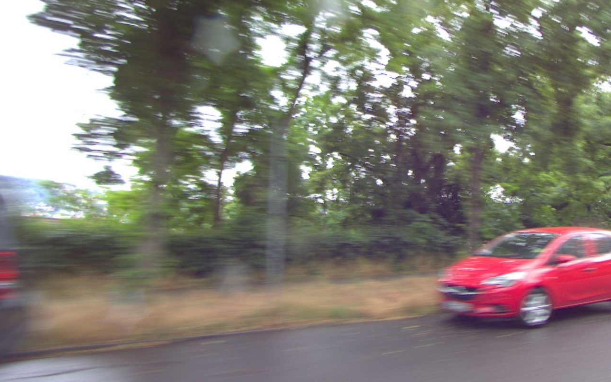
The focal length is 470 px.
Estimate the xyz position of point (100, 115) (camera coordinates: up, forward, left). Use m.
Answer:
(1.42, 10.12, 4.06)

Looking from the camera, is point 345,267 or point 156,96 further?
point 345,267

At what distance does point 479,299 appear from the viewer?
6707 millimetres

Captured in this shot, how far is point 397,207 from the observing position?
1549 cm

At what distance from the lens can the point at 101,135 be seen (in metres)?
9.10

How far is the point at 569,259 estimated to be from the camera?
7046 mm

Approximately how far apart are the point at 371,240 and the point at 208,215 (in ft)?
21.4

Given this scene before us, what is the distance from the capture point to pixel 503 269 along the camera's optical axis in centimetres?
670

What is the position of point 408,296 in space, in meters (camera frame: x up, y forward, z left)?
(-1.85, 8.26, -1.86)

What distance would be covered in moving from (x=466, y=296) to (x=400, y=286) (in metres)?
2.04

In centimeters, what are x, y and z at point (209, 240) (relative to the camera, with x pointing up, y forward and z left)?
(-113, 1135, 221)

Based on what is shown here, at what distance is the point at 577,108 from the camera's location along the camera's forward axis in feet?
36.1

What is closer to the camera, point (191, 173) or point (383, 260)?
point (383, 260)

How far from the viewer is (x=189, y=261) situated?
1114 cm

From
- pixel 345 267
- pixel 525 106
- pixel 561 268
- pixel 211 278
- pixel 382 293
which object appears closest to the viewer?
pixel 561 268

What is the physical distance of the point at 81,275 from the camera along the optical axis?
33.5 ft

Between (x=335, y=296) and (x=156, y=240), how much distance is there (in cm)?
297

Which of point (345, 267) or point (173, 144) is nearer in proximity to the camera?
point (173, 144)

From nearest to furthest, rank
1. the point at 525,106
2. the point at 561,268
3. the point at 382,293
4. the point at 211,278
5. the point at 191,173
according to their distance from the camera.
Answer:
the point at 561,268 < the point at 382,293 < the point at 525,106 < the point at 211,278 < the point at 191,173

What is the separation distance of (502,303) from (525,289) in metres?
0.49

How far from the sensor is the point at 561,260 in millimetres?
7026

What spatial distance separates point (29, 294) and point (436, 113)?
719 centimetres

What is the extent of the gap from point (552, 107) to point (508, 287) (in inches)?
258
